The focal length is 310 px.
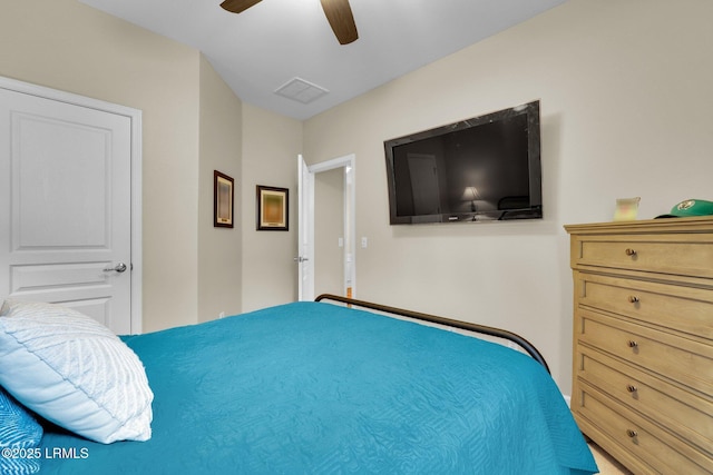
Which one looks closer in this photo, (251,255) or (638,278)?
(638,278)

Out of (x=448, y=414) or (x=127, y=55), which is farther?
(x=127, y=55)

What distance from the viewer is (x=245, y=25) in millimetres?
2299

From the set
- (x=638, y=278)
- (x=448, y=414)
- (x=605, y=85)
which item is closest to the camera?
(x=448, y=414)

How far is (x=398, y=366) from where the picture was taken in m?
1.06

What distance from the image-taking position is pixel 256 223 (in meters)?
3.74

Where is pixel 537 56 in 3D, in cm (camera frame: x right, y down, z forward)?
(130, -130, 221)

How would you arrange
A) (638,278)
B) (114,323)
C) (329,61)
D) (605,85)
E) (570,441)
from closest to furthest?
(570,441)
(638,278)
(605,85)
(114,323)
(329,61)

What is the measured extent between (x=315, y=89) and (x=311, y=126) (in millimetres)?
770

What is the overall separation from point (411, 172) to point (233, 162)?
6.45ft

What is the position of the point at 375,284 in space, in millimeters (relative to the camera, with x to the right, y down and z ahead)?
(207, 497, 3271)

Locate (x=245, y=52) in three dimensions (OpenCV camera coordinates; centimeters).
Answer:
(-95, -159, 265)

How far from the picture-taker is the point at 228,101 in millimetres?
3252

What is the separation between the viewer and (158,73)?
2.46m

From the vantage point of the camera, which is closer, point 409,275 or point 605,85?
point 605,85

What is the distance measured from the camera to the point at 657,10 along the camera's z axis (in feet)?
5.71

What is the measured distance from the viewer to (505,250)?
2355mm

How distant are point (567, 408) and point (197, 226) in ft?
8.88

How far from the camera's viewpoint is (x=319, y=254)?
4.27m

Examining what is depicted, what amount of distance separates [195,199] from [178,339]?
1597mm

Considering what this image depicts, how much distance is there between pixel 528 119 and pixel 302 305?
1986 millimetres

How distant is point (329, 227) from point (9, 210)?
3.10 meters

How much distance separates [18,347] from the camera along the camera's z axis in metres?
0.61
